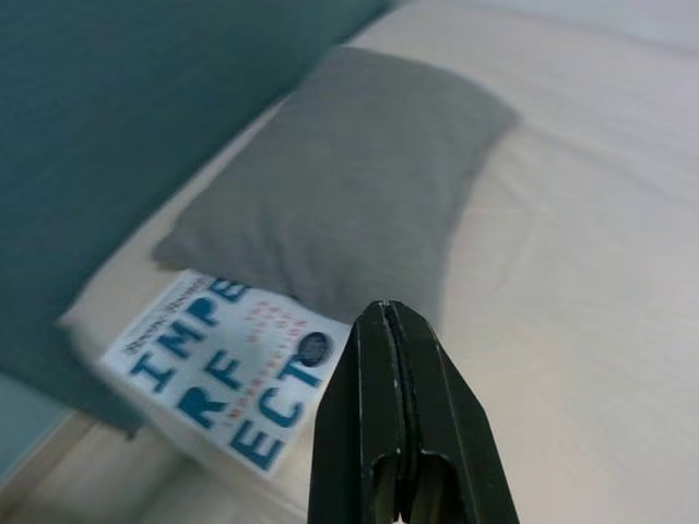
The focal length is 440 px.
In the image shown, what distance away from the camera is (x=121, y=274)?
1.596 feet

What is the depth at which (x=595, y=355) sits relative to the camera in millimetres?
385

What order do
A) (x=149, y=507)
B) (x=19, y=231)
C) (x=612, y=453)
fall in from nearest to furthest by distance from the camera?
1. (x=612, y=453)
2. (x=19, y=231)
3. (x=149, y=507)

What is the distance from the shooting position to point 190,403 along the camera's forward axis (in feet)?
1.27

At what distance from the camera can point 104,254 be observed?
0.52m

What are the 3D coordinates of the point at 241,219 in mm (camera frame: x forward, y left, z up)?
(399, 96, 35)

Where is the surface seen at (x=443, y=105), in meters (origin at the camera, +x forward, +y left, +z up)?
(0.486, -0.105, 0.169)

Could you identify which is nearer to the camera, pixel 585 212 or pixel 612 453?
pixel 612 453

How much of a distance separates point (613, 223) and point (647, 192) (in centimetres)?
7.3

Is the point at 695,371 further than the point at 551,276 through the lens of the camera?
No

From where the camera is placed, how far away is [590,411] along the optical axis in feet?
1.17

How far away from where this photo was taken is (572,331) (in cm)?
40.0

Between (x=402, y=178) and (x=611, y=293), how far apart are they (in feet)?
0.75

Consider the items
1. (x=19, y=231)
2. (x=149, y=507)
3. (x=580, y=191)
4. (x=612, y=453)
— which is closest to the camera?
(x=612, y=453)

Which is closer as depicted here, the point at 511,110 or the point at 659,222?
the point at 659,222

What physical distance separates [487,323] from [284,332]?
18.8 cm

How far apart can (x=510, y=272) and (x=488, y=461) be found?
0.40m

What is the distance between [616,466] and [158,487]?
730 millimetres

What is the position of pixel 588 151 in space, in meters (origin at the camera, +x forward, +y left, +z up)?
(0.560, -0.304, 0.136)

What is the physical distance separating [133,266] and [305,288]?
22.3cm

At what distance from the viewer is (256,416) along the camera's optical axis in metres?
0.37

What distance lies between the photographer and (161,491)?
2.514 feet

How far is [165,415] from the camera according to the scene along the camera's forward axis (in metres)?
0.40
